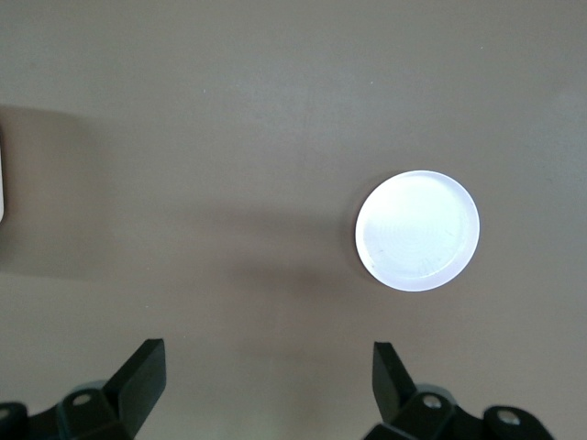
The distance between the lens and the spot at pixel <526, 313> is 0.57 meters.
Comparing the spot at pixel <160, 26> with the spot at pixel <7, 332>, the object at greater depth is the spot at pixel <7, 332>.
By my estimate, the spot at pixel <454, 81> is 0.51 meters from the camera.
From the lens, the white container near <1, 203> is about 0.52 meters away.
Seen from the camera, the spot at pixel <481, 209> lies at a depth of 0.54 meters.
